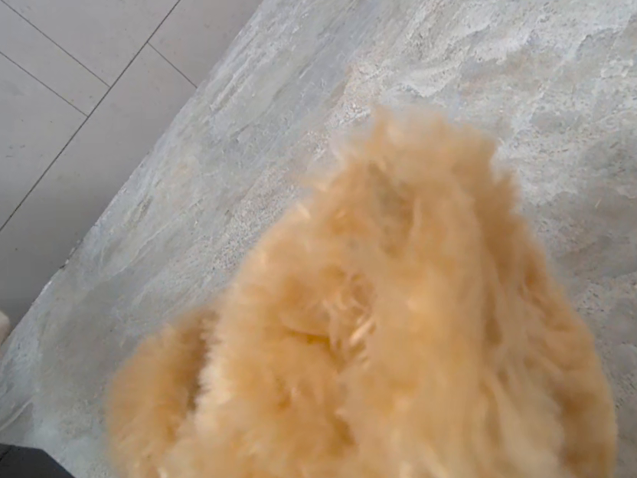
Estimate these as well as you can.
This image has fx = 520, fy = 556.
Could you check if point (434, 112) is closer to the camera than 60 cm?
yes
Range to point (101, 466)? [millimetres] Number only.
354
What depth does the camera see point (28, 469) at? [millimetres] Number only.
176
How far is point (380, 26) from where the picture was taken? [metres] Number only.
0.392
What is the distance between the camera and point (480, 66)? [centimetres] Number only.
29.8
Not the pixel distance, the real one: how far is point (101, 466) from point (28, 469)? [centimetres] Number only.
19.6
